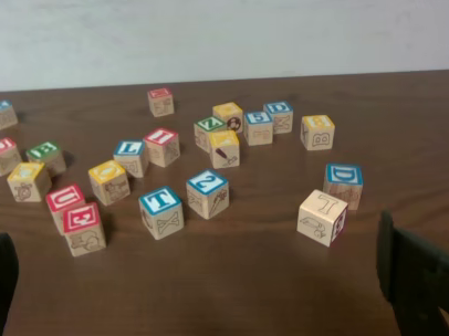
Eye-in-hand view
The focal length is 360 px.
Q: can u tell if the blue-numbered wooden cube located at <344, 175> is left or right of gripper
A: Should be right.
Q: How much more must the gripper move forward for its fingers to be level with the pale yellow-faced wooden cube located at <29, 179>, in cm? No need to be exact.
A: The pale yellow-faced wooden cube located at <29, 179>: 24 centimetres.
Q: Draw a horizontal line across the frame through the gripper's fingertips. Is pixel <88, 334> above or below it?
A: Pixel <88, 334> appears below the gripper's fingertips in the frame.
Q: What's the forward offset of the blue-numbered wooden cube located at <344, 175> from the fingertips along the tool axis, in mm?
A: That'd be 216 millimetres.
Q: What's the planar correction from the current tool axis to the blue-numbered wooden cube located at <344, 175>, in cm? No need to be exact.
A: To line the gripper up with the blue-numbered wooden cube located at <344, 175> in its own frame, it should move 14 centimetres to the right and 10 centimetres down.
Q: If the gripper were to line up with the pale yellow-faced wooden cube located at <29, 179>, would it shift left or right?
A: Left.
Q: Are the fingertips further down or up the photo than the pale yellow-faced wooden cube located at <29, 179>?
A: In the photo, the fingertips appear further down.
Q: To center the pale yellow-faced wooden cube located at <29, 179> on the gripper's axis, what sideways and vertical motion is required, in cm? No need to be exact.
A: To center the pale yellow-faced wooden cube located at <29, 179> on the tool axis, the gripper moves 17 centimetres to the left and 12 centimetres down.
